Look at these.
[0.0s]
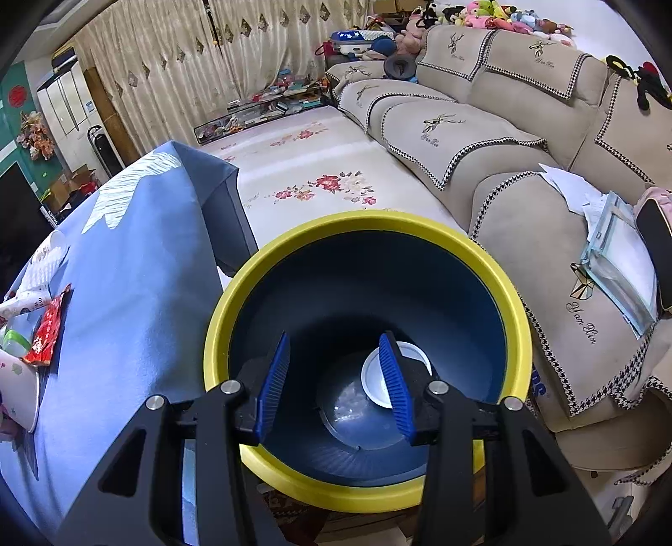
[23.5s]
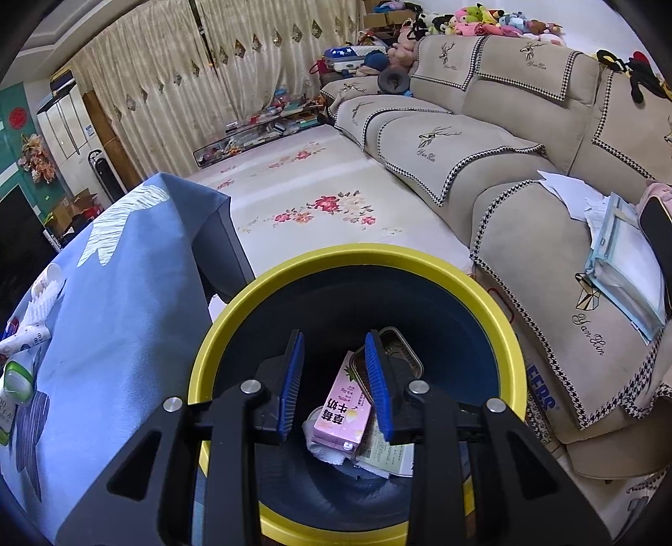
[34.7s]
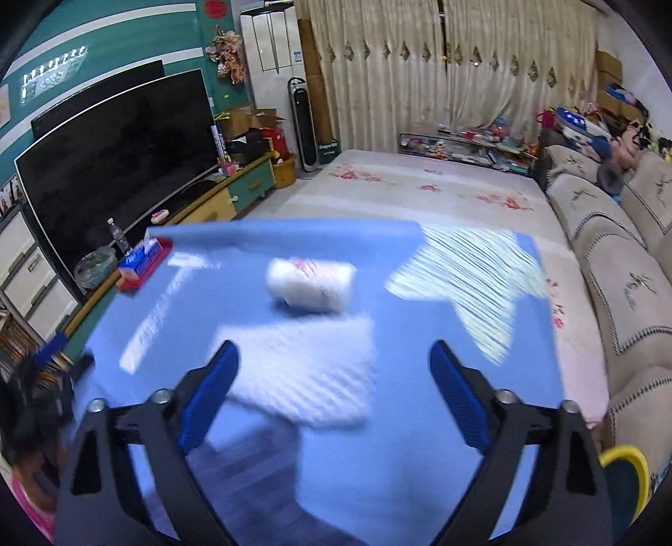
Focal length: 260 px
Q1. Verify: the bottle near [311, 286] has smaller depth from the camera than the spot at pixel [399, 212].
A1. Yes.

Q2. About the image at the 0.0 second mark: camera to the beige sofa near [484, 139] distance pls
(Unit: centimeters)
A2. The distance from the camera to the beige sofa near [484, 139] comes out to 67.1 cm.

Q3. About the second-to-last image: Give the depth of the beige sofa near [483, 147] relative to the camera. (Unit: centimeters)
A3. Along the camera's viewing axis, the beige sofa near [483, 147] is 68.5 cm out.

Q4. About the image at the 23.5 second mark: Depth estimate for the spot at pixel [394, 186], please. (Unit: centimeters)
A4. The spot at pixel [394, 186] appears at a camera distance of 113.0 cm.

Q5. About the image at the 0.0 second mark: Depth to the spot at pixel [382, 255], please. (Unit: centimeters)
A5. The distance from the camera to the spot at pixel [382, 255] comes out to 24.1 cm.

